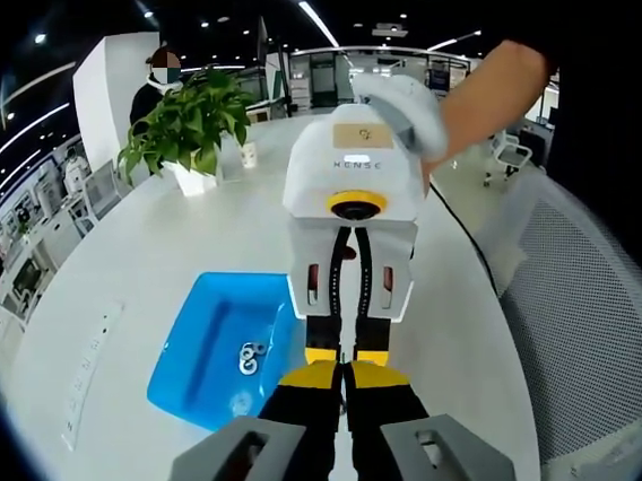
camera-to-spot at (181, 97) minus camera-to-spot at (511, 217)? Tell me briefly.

Close to 18.7 cm.

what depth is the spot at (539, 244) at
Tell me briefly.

Somewhere near 21.2 cm.

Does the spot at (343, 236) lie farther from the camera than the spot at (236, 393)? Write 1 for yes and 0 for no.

0

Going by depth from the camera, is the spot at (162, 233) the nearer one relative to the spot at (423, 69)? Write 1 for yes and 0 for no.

1

